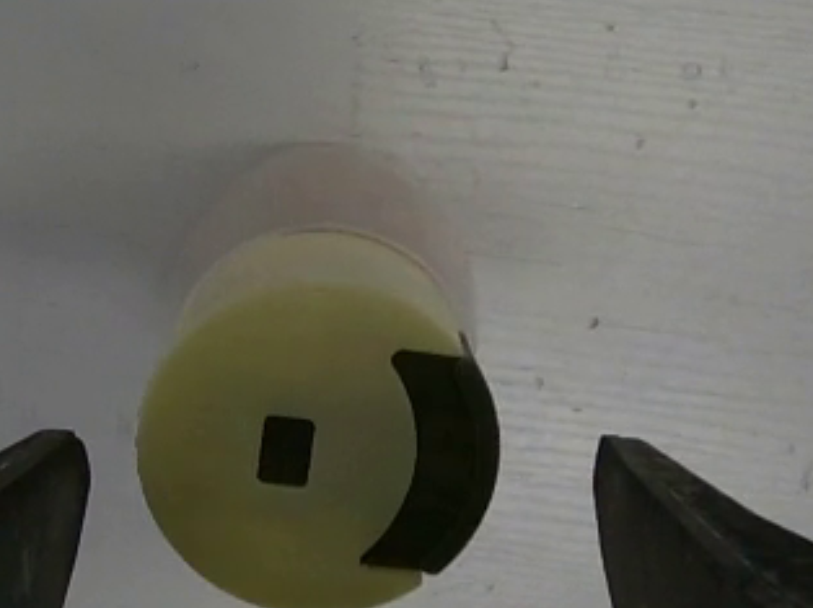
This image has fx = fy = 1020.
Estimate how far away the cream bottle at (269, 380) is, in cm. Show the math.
Actual span ≈ 4.2 cm
Opposite edges: (151, 380), (482, 380)
Span in the image = 482 - 151 = 331 px
Depth = focal length · actual span / span in the image = 1020 · 4.2 / 331 = 12.9 cm
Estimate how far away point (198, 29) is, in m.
0.219
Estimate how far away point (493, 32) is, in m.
0.222
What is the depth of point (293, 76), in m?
0.222
